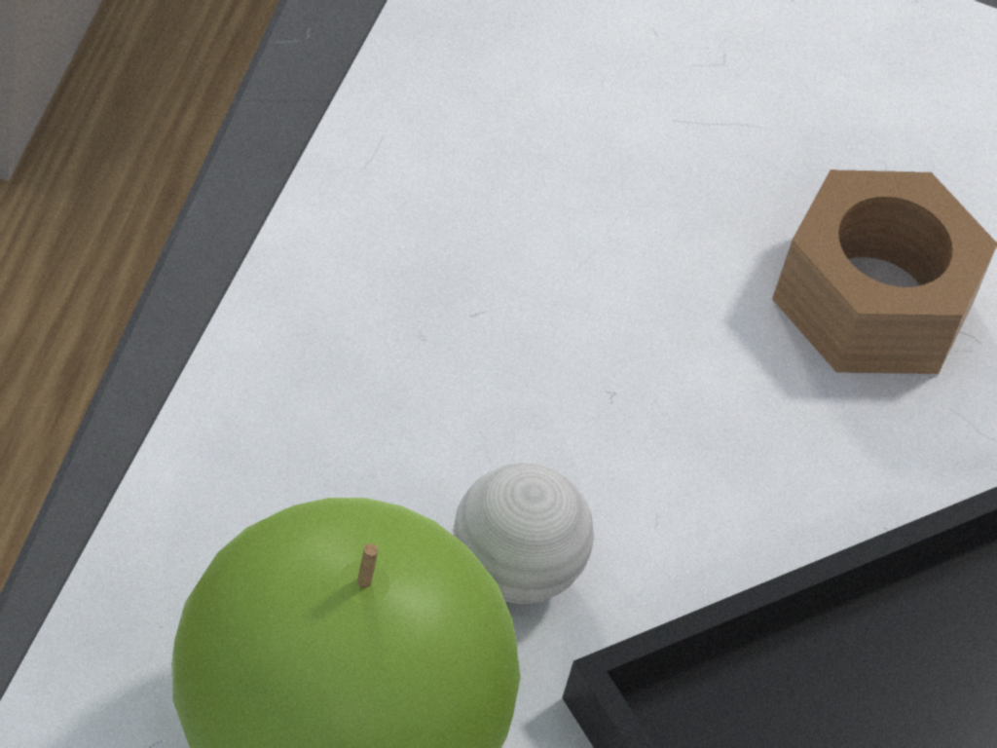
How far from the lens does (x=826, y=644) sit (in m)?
0.665

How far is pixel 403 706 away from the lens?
23.09 inches

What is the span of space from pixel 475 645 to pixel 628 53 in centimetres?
20.3

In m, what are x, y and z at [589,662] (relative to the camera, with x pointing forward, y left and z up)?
(0.642, -0.017, -0.054)

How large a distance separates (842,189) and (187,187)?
1.239 meters

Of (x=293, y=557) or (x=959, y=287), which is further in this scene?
(x=959, y=287)

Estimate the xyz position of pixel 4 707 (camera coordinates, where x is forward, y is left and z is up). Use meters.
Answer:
(0.633, 0.092, -0.062)

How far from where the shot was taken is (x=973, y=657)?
668 millimetres

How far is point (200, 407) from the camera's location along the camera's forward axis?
681 mm

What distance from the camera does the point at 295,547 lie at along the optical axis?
597 mm

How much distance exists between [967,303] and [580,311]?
0.263ft

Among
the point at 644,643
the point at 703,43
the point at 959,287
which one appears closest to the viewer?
the point at 644,643

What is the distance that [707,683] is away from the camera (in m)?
0.656

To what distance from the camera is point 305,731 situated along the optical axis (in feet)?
1.920

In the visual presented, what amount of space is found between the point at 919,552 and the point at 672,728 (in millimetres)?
66

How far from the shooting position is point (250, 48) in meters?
1.997

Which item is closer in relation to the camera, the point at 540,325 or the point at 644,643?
the point at 644,643
